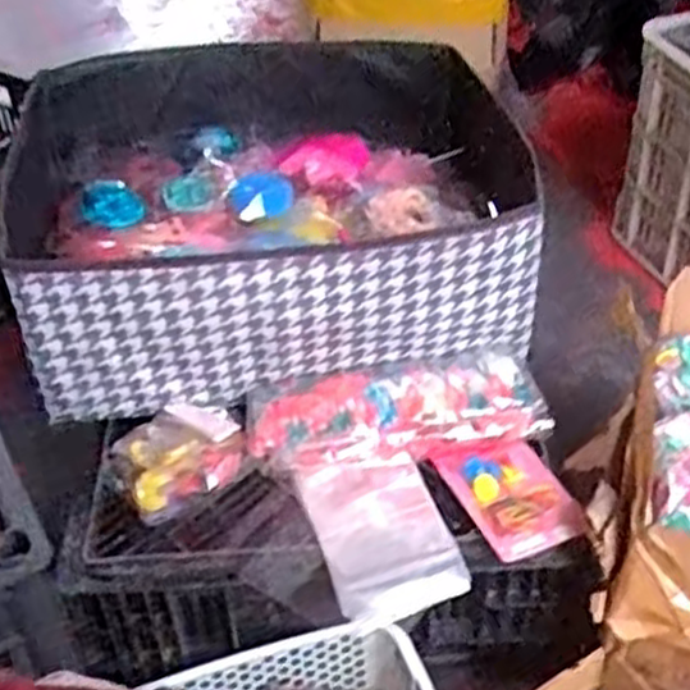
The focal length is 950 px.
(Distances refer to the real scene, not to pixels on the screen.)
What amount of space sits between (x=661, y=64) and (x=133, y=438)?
2.394 ft

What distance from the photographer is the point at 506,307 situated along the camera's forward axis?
2.550 ft

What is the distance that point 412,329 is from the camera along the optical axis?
770 mm

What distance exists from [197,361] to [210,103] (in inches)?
12.66

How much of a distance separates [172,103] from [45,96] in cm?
11.8

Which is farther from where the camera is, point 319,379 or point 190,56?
point 190,56

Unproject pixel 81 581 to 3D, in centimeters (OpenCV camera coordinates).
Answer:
(-19.0, 17.1, 71.5)

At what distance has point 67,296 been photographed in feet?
2.278

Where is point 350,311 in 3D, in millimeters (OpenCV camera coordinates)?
(4, -26, 739)

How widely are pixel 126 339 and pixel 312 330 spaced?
0.464 feet

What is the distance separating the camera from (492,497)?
73.4 centimetres

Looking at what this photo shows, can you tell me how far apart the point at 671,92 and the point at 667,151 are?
3.11 inches

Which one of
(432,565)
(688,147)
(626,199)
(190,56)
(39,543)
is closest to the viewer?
(39,543)

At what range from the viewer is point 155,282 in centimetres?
69.3

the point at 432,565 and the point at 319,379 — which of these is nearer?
the point at 432,565

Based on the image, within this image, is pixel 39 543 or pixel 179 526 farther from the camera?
pixel 179 526

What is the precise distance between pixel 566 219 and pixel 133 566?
1.247 metres

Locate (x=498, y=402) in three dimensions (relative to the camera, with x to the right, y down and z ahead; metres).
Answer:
(0.120, 0.045, 0.738)

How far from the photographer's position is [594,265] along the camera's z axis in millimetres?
1275

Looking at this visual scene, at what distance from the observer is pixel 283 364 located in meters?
0.781

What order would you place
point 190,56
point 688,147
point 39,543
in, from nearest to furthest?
point 39,543 → point 190,56 → point 688,147

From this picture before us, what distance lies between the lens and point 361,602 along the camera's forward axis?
691 mm

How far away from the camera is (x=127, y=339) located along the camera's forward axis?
0.738 metres
